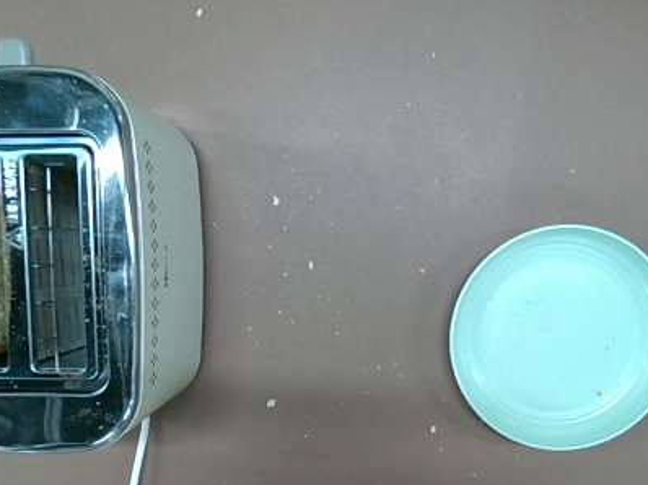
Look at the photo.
Relative to the toaster, is the camera's pointing error a leftward one? Answer: no
Of the two upright gridlines in a rule-of-thirds overlay, which one, right or left, is more distant from the blue plate at pixel x=564, y=326? Answer: left
From which side should air be blown at the toaster to move it away from the photo's middle, left or right? Answer: right
